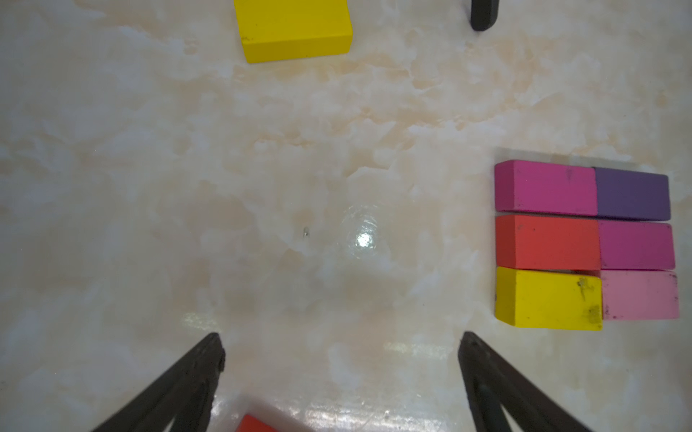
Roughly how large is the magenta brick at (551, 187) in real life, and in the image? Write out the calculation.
True size ~ 6.2 cm
Endpoints: (495, 184), (596, 190)
Size in the image = sqrt((596 - 495)**2 + (190 - 184)**2) = 101 px
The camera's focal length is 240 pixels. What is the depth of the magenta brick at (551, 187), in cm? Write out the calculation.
Depth = focal length * true size / size in the image = 240 * 6.2 / 101 = 14.7 cm
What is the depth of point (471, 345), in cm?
8.8
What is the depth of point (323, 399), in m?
0.13
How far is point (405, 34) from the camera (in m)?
0.15
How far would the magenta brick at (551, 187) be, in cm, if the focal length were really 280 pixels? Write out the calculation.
Depth = focal length * true size / size in the image = 280 * 6.2 / 101 = 17.2 cm
